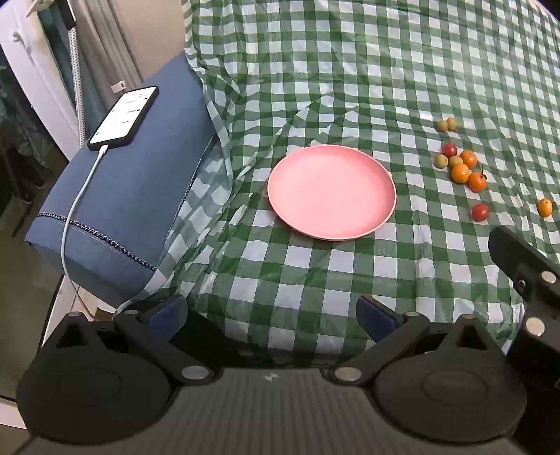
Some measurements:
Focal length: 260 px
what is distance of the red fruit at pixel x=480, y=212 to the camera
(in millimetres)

The camera is 322mm from the red fruit at pixel x=480, y=212.

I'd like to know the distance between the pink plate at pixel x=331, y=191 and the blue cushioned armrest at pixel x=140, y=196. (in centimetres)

About 27.9cm.

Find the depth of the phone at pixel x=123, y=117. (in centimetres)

Its depth is about 31.5cm.

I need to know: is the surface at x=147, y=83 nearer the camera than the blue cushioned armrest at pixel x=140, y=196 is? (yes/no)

no

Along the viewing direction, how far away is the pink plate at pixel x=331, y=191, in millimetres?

Around 398mm.

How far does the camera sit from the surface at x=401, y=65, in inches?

About 19.1in from the camera.

